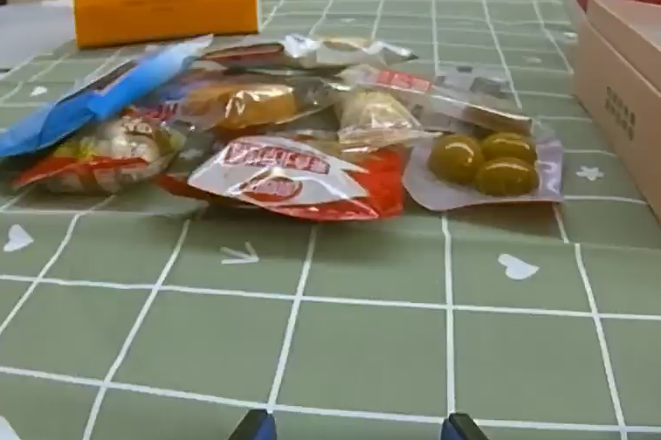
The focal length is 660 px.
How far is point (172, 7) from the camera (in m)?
0.478
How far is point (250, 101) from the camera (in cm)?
29.8
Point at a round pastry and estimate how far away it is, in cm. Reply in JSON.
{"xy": [502, 177], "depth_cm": 27.5}
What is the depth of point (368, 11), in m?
0.570
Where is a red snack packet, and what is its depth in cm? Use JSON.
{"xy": [274, 173], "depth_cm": 25.4}
